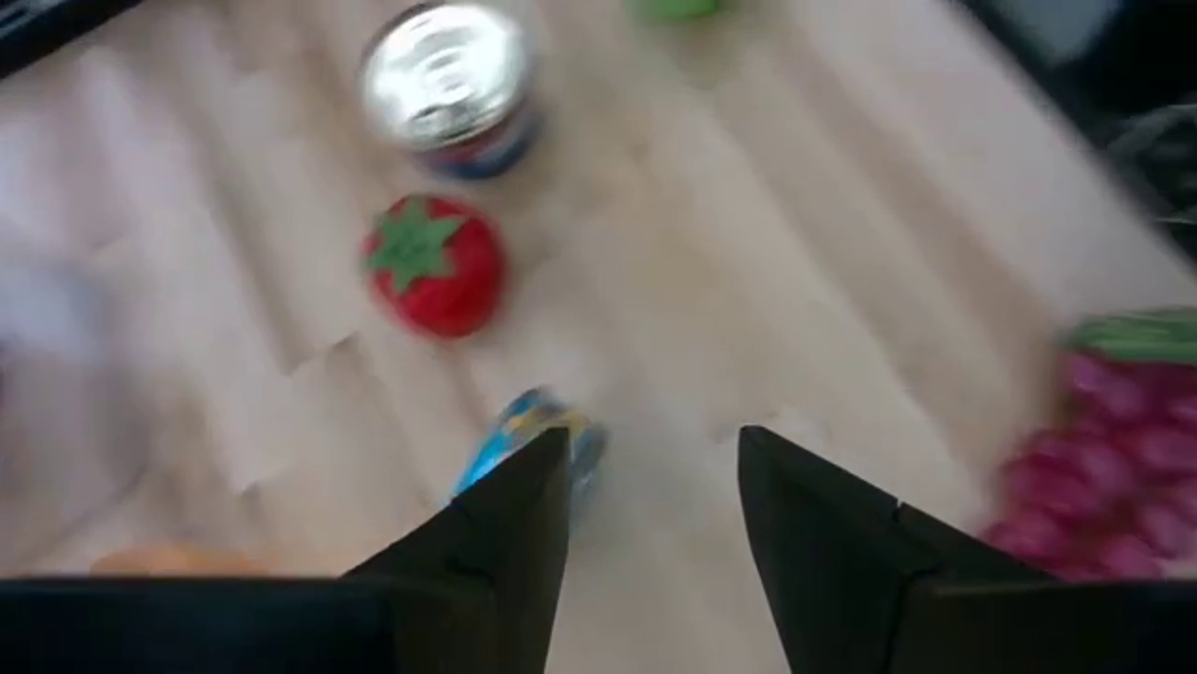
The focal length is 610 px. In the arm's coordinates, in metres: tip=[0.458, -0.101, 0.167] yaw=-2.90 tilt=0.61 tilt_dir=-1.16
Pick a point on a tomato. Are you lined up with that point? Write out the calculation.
Tomato: at (434, 266)
Going straight down, the gripper lands at: (673, 479)
Gap right in the picture ≈ -0.097 m
Gap up in the picture ≈ 0.087 m
Picture right, in the arm's axes = (cos(yaw), sin(yaw)) = (cos(-2.90), sin(-2.90)) = (-0.971, -0.239)
Picture up, in the arm's axes = (-sin(yaw), cos(yaw)) = (0.239, -0.971)
Move = gap right · picture right + gap up · picture up = -0.097 · (-0.971, -0.239) + 0.087 · (0.239, -0.971) = (0.115, -0.061) m
New position = tip + move = (0.458, -0.101) + (0.115, -0.061) = (0.573, -0.162) m
Distance to move = √(0.115² + (-0.061)²) = 0.130 m
Lined up (within 0.02 m)? 0.130 ≥ 0.02, so no
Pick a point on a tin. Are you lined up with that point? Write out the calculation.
Tin: at (447, 85)
Going straight down, the gripper lands at: (673, 479)
Gap right in the picture ≈ -0.103 m
Gap up in the picture ≈ 0.188 m
Picture right, in the arm's axes = (cos(yaw), sin(yaw)) = (cos(-2.90), sin(-2.90)) = (-0.971, -0.239)
Picture up, in the arm's axes = (-sin(yaw), cos(yaw)) = (0.239, -0.971)
Move = gap right · picture right + gap up · picture up = -0.103 · (-0.971, -0.239) + 0.188 · (0.239, -0.971) = (0.145, -0.158) m
New position = tip + move = (0.458, -0.101) + (0.145, -0.158) = (0.603, -0.259) m
Distance to move = √(0.145² + (-0.158)²) = 0.214 m
Lined up (within 0.02 m)? 0.214 ≥ 0.02, so no
